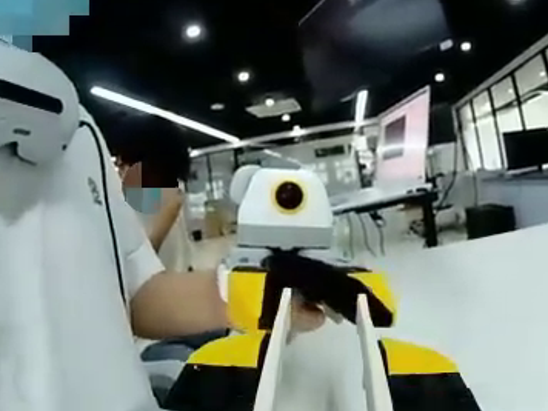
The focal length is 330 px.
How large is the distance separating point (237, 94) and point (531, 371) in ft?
16.986

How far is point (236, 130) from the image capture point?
5.614 metres

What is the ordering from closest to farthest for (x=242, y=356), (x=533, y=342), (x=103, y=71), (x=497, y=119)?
(x=242, y=356)
(x=533, y=342)
(x=103, y=71)
(x=497, y=119)

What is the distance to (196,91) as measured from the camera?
4558 millimetres

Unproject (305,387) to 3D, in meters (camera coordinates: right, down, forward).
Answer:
(0.023, 0.161, 0.255)

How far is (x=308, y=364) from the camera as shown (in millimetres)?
296

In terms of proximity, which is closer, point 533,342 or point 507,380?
point 507,380

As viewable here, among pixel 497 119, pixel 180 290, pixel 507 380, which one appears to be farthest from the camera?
pixel 497 119

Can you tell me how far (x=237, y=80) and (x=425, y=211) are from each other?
13.654ft

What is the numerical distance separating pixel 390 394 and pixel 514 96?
231.15 inches

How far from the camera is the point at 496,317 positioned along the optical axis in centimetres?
27.9

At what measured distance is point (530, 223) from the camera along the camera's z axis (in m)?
1.906

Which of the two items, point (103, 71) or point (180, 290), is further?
point (103, 71)

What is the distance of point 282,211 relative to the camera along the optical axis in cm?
25.0

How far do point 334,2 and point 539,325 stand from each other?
99.0cm

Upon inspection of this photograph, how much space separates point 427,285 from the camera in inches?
17.26

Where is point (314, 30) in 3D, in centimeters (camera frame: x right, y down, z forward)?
(12.5, -59.6, 98.8)

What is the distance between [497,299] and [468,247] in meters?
0.290

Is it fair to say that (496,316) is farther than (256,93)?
No

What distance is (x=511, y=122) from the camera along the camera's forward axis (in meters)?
4.274

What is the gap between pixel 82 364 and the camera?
0.208 meters

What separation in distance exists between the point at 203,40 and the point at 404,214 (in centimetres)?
332.1

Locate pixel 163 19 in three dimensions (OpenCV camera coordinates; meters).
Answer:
(-1.177, -1.845, 2.778)
